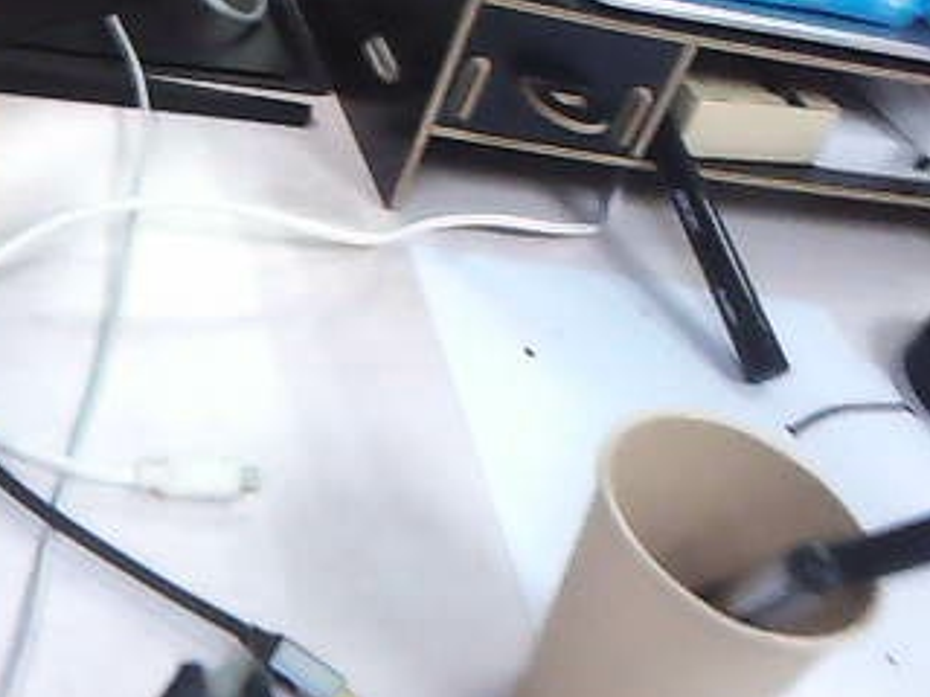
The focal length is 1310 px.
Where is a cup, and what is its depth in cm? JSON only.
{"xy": [687, 620], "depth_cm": 30.8}
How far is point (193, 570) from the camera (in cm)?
38.4
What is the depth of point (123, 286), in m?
0.480
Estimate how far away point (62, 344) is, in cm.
44.5
